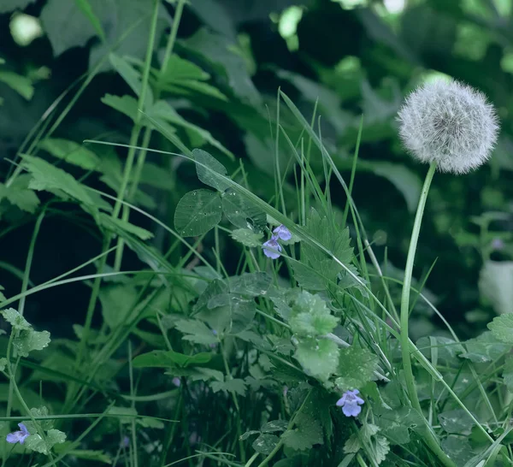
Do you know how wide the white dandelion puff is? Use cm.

about 4.6cm

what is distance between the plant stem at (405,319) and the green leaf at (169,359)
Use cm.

about 12.7cm

